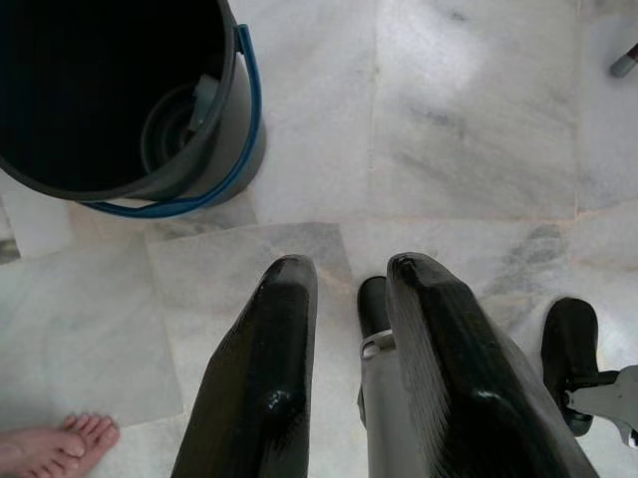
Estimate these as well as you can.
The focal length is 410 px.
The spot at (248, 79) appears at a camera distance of 41.8 cm.
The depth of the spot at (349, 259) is 64.8 cm.
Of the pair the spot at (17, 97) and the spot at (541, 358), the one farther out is the spot at (541, 358).
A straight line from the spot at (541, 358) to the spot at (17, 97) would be 77.3 cm long.
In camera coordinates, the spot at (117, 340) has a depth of 68.1 cm.
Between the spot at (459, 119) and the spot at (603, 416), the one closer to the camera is the spot at (603, 416).
